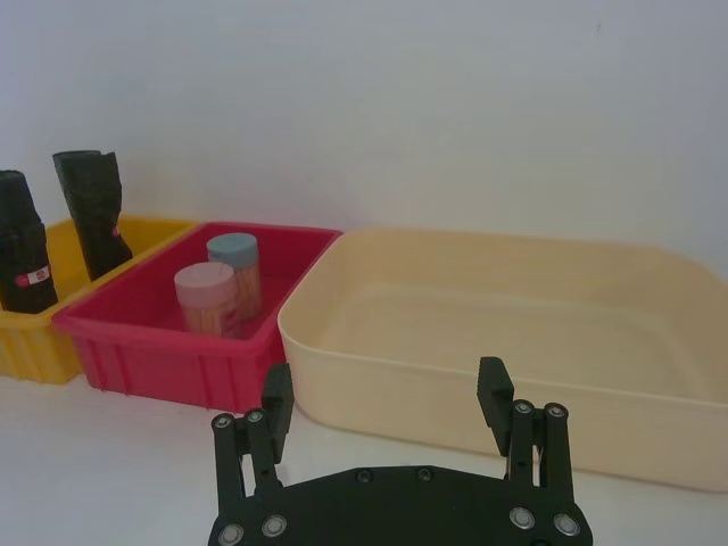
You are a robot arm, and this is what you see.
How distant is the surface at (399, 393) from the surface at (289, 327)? 10.5 cm
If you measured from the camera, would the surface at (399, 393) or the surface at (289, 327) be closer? the surface at (399, 393)
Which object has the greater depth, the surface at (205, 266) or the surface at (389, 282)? the surface at (389, 282)
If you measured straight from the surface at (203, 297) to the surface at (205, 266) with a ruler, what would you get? 3.8 cm
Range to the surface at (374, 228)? 50.2 cm
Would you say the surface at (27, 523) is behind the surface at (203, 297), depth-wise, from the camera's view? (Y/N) N
